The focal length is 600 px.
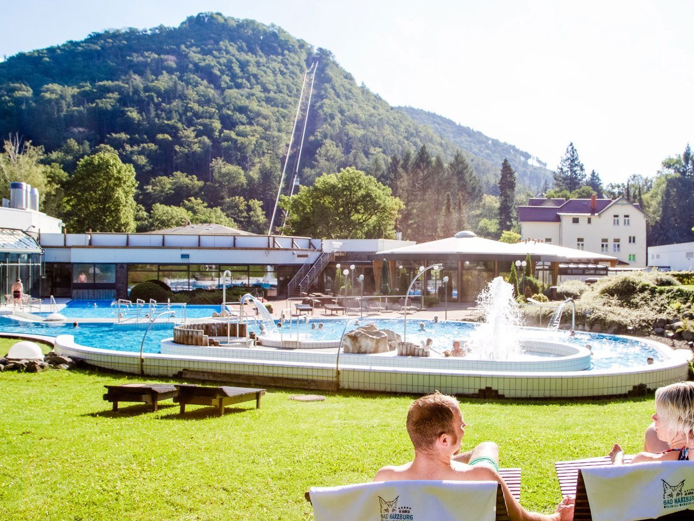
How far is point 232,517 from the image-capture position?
4.00 m

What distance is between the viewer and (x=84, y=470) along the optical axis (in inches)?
196

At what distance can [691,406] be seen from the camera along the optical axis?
296 centimetres

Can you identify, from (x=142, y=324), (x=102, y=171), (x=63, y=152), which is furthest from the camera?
(x=63, y=152)

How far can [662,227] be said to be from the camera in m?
70.2

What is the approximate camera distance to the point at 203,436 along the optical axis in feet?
19.8

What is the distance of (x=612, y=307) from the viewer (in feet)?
66.9

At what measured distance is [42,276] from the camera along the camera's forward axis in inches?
1292

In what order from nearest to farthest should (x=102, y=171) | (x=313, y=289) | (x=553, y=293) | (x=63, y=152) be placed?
1. (x=553, y=293)
2. (x=313, y=289)
3. (x=102, y=171)
4. (x=63, y=152)

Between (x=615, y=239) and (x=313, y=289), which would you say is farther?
(x=615, y=239)

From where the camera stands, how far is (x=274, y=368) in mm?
10013

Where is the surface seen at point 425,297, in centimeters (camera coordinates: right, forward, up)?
(381, 2845, -176)

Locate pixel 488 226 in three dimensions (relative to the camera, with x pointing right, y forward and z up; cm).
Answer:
(1790, 7431, 432)

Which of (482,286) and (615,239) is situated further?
(615,239)

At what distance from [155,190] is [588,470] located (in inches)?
3021

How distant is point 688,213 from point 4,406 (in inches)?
2988

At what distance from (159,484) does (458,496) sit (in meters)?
2.74

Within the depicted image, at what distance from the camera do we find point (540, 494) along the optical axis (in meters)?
4.16

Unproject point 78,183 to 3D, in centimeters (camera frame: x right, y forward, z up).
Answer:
(-2019, 4679, 581)

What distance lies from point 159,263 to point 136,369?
23.4 m

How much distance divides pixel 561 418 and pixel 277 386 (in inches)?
183

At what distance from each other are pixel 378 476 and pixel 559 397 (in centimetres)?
650

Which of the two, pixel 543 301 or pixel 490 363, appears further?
pixel 543 301
